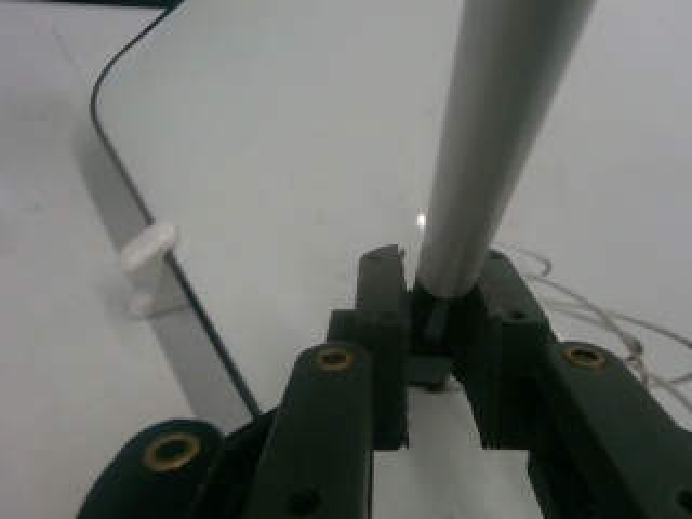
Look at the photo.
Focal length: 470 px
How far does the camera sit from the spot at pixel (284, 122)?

approx. 16.9 cm

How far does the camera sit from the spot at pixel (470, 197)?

approx. 6.7 cm

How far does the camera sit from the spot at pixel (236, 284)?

approx. 14.9 cm

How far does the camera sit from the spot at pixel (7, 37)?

approx. 31.4 cm

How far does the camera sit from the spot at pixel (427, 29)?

approx. 15.9 cm

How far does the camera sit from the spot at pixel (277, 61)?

approx. 18.4 cm

